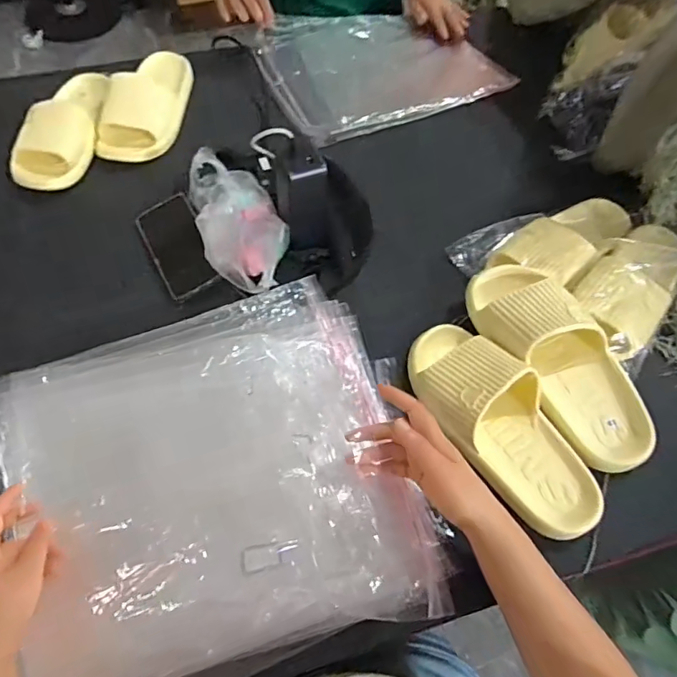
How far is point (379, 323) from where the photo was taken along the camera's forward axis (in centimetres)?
61.6

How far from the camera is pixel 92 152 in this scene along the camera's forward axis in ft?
2.421

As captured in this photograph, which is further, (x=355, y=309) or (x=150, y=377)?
(x=355, y=309)

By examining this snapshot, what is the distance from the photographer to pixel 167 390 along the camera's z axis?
0.506 m

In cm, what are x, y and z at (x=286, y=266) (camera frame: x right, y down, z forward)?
(-6.7, -8.8, 62.5)

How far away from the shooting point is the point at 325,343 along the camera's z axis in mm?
562

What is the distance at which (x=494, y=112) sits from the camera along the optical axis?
0.850 meters

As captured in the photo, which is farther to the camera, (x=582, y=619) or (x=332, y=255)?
(x=332, y=255)

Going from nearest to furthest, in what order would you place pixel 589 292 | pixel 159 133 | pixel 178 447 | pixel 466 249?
pixel 178 447 < pixel 589 292 < pixel 466 249 < pixel 159 133

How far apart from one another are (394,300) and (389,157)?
25.4cm

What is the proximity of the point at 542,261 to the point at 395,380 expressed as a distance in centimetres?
25.7

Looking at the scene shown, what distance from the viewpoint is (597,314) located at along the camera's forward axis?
59.2 centimetres

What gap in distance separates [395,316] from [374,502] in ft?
0.835

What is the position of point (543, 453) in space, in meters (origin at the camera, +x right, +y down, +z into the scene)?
(0.214, 0.124, 0.515)

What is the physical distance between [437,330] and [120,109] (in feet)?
1.969

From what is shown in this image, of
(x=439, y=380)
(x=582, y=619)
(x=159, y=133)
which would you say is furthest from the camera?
(x=159, y=133)

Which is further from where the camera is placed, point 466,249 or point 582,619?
point 466,249

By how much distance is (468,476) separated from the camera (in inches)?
16.59

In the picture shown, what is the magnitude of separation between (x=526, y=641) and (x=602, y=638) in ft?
0.198

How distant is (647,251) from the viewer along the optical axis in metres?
0.626

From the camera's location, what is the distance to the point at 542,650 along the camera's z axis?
1.348 feet

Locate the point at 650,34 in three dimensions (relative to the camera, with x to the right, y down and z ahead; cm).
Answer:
(37.3, -36.1, 64.9)

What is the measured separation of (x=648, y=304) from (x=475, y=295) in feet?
0.644
